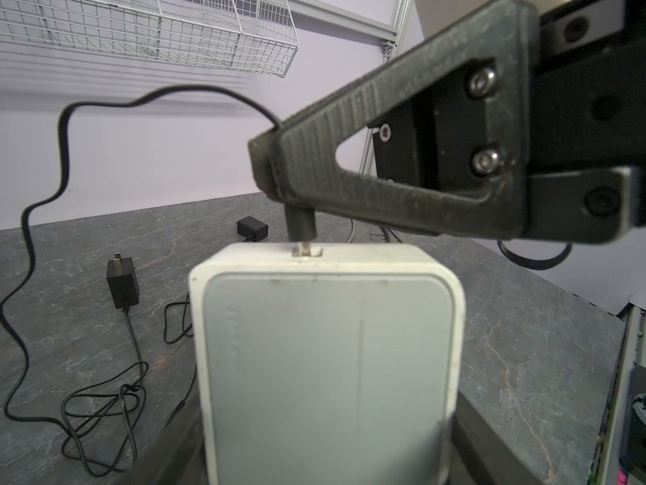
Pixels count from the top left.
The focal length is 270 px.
in the picture how much farther away the point at [631, 407] is than the port at [307, 251]
27.4 centimeters
how far away is the switch at [326, 357] from the camera in this shot
7.3 centimeters
What's the depth of the point at [9, 275] in this frame?
36.5 centimeters
How far back from the lens is the black plug at [301, 220]?
7.4 centimeters
